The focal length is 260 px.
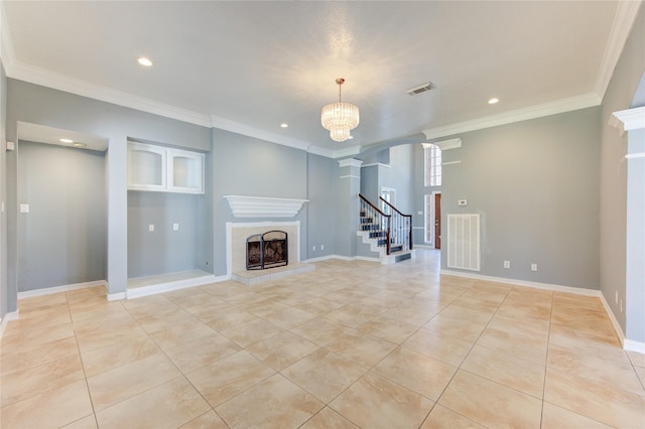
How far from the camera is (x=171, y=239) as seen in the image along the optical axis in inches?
205

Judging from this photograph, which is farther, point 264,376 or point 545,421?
point 264,376

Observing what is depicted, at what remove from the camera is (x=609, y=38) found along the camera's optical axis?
2715 millimetres

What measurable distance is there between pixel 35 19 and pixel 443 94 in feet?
16.0

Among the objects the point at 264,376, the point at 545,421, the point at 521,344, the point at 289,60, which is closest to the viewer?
the point at 545,421

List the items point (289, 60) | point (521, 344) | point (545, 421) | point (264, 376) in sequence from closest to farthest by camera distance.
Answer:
point (545, 421)
point (264, 376)
point (521, 344)
point (289, 60)

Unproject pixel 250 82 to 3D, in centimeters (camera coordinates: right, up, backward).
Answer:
(-102, 187, -366)

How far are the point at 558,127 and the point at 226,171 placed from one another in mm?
6009

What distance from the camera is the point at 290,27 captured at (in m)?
2.58

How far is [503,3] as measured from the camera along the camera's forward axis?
229cm

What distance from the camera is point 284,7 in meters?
2.34

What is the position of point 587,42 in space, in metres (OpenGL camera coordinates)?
(2.86, 1.85, -2.80)

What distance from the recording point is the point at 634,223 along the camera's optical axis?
2.51 meters

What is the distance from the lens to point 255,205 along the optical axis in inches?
218

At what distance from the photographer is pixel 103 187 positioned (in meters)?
4.76

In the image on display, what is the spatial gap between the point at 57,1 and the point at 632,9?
501 cm

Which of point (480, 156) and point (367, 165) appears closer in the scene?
point (480, 156)

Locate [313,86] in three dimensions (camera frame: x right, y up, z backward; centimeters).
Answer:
(-12, 186, -375)

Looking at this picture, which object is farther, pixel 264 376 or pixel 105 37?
pixel 105 37

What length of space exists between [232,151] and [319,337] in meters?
4.11

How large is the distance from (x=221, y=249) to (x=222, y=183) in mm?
1304

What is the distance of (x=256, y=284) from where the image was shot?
4.89 m

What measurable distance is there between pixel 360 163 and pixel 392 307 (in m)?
5.07
